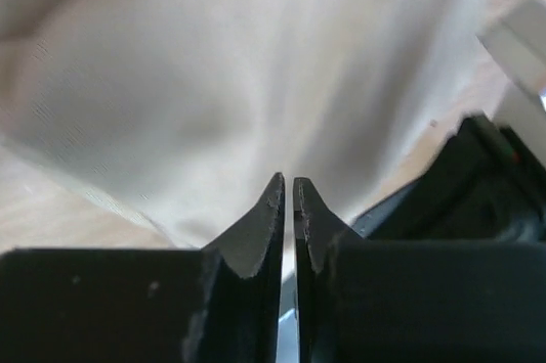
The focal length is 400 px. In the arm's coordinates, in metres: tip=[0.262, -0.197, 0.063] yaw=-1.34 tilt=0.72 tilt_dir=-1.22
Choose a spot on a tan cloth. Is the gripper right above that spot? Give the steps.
Tan cloth: at (227, 39)
Spot straight below the gripper: (209, 106)
Error right in the picture ~ 0.015 m
Error up in the picture ~ 0.027 m
Picture right, in the arm's axes = (cos(yaw), sin(yaw)) = (cos(-1.34), sin(-1.34)) = (0.229, -0.973)
Picture up, in the arm's axes = (-sin(yaw), cos(yaw)) = (0.973, 0.229)
Move = error right * picture right + error up * picture up = 0.015 * (0.229, -0.973) + 0.027 * (0.973, 0.229) = (0.030, -0.008) m
New position = tip + move = (0.262, -0.197) + (0.030, -0.008) = (0.292, -0.205) m
Distance to move = sqrt(0.030**2 + (-0.008)**2) = 0.031 m
Lined up (within 0.02 m)? 0.031 >= 0.02, so no
